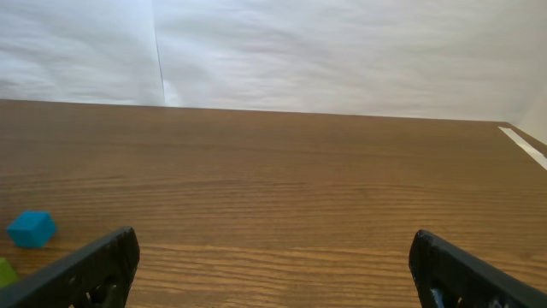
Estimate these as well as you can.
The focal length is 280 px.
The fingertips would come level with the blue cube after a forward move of 141 millimetres.
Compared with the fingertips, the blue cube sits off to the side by 253 millimetres to the left.
